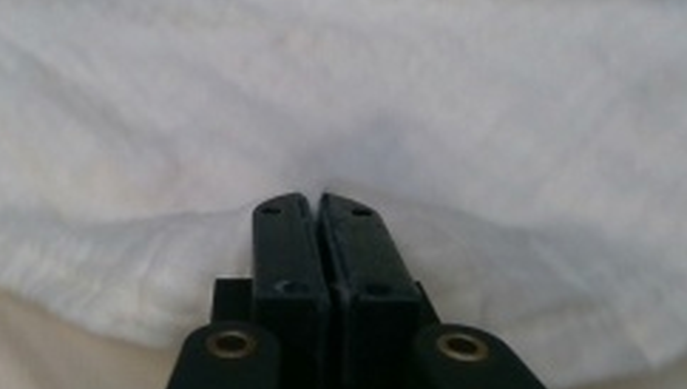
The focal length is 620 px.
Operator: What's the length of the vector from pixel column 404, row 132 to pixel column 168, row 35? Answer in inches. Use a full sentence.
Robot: From pixel column 404, row 132 to pixel column 168, row 35 it is 3.3 inches.
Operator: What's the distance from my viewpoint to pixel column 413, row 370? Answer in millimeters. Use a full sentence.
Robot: The range from the camera to pixel column 413, row 370 is 72 millimeters.
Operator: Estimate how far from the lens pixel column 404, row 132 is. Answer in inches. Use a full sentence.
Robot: Pixel column 404, row 132 is at a depth of 7.1 inches.
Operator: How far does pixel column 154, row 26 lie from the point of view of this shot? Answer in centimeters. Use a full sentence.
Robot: From where the picture was taken, pixel column 154, row 26 is about 19.7 centimeters away.
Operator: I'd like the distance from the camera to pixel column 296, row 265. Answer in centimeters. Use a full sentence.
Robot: The range from the camera to pixel column 296, row 265 is 8.5 centimeters.
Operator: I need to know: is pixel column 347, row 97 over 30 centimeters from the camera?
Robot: nope
